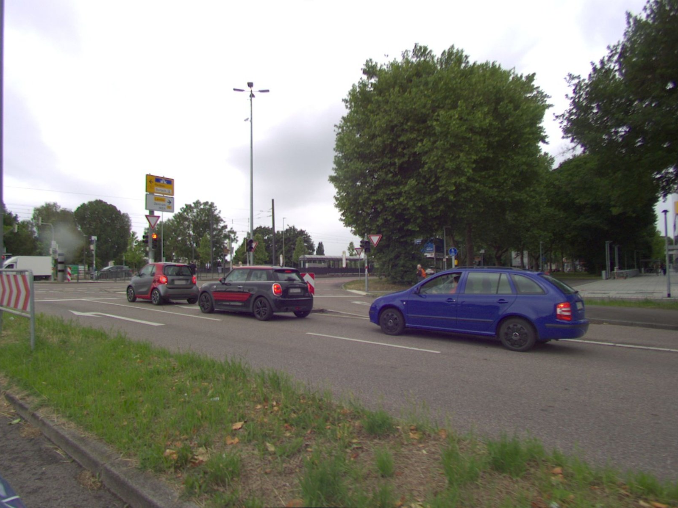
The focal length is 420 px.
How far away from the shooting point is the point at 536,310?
287 inches

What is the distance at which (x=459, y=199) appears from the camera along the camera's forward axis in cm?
2766

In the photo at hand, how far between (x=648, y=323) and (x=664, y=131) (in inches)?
215

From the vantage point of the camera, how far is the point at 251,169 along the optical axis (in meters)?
30.8

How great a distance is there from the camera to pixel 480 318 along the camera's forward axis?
7.79m

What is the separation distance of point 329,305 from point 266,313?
19.8 ft

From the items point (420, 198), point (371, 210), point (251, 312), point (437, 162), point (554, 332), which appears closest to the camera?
point (554, 332)

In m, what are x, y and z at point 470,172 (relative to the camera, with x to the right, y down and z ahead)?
(7.86, -4.81, 26.05)

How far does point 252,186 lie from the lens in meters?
30.7

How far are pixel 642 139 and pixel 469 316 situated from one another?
33.4ft

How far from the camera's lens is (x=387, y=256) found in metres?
31.2

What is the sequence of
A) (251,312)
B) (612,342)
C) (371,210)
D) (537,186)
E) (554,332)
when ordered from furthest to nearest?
(537,186), (371,210), (251,312), (612,342), (554,332)

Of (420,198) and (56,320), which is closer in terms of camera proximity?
(56,320)

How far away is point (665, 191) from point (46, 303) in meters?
22.6

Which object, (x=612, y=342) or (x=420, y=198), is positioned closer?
(x=612, y=342)

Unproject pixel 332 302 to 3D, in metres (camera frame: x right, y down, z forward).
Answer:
(-0.32, 2.03, 18.14)

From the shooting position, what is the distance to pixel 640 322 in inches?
457

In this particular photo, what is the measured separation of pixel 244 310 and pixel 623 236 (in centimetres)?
6698

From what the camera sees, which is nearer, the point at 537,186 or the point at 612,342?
the point at 612,342

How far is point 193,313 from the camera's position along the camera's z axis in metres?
12.5

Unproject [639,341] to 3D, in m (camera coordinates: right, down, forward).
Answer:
(6.04, 1.71, 8.96)

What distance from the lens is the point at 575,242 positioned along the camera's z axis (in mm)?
75496

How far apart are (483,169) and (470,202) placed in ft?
12.5
